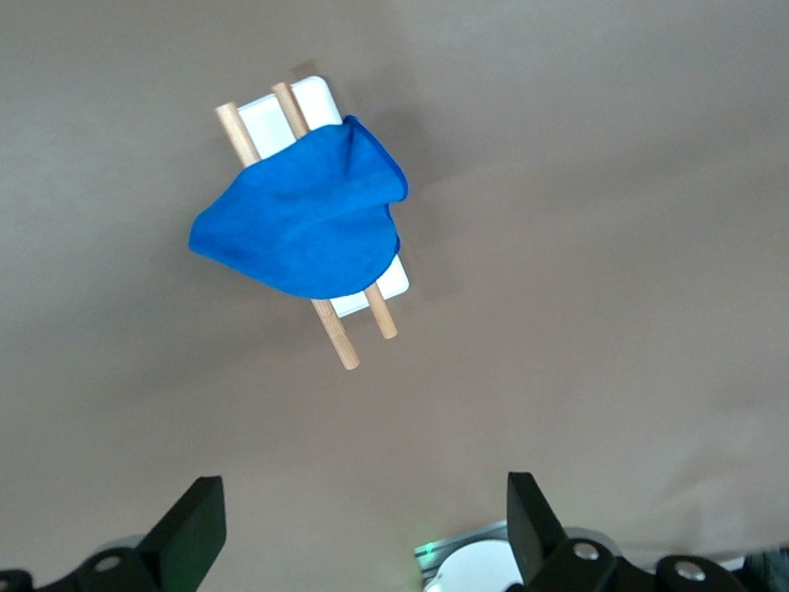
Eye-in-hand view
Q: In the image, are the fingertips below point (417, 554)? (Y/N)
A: N.
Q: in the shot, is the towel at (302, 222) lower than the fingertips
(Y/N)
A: N.
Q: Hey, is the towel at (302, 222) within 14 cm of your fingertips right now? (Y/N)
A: N.
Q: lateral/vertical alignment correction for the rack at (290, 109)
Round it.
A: Move the gripper 7 cm left and 19 cm up.
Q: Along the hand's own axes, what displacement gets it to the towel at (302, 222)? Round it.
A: Measured from the fingertips in the gripper frame, the towel at (302, 222) lies 6 cm left, 10 cm up and 20 cm forward.
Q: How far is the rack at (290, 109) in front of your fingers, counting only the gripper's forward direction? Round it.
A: Roughly 22 cm.
